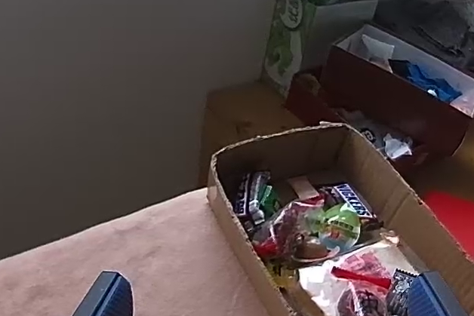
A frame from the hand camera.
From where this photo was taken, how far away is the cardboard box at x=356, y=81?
35 inches
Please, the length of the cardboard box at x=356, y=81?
12 inches
